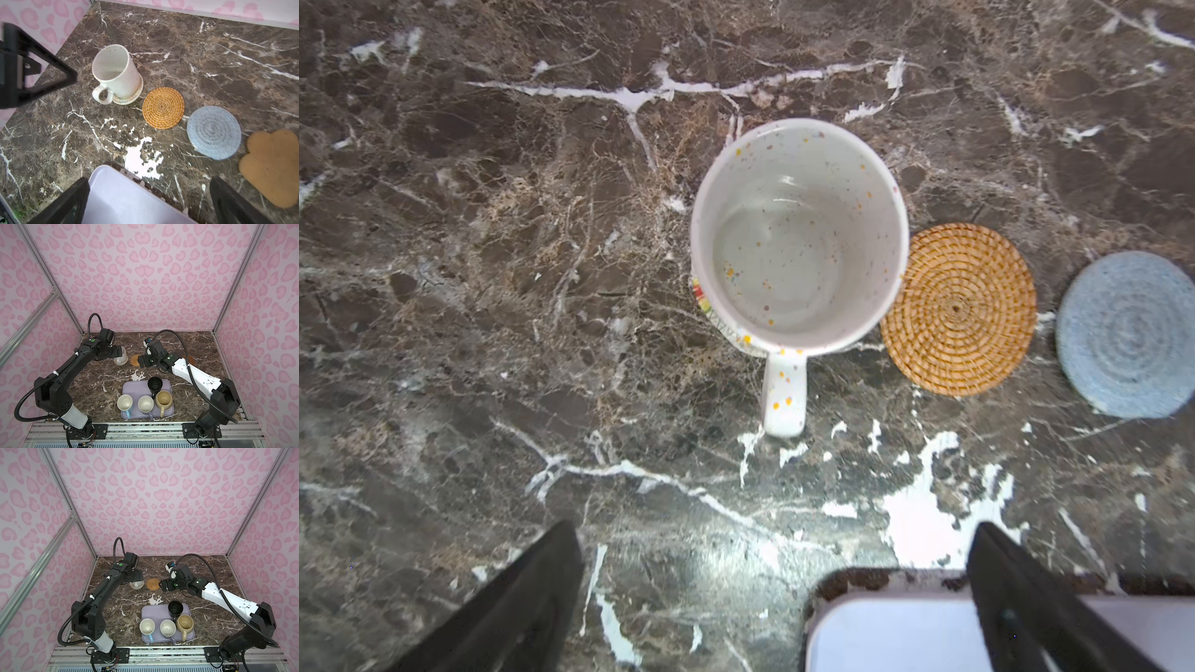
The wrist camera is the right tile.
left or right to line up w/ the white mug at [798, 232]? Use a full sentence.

Measured against the claw, the white mug at [798, 232] lies right.

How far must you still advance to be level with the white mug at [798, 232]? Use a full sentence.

In the pointing direction, the distance still to close between the jaws and the white mug at [798, 232] is 189 millimeters.

